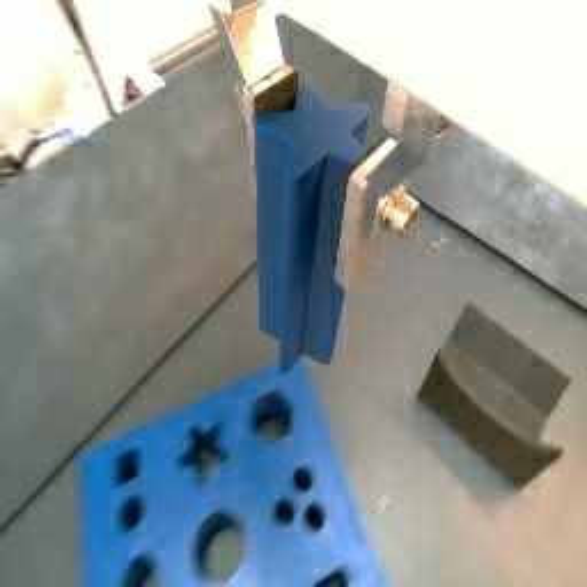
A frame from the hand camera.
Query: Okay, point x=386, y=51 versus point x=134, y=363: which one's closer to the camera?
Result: Point x=386, y=51
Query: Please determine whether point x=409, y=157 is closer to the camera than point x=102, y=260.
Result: Yes
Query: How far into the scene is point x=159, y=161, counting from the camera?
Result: 17.2 in
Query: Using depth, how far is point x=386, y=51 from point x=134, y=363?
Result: 16.3 in
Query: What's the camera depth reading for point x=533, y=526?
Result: 13.8 in
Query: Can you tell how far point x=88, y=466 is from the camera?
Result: 13.2 in
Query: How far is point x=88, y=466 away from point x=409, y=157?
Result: 14.0 in
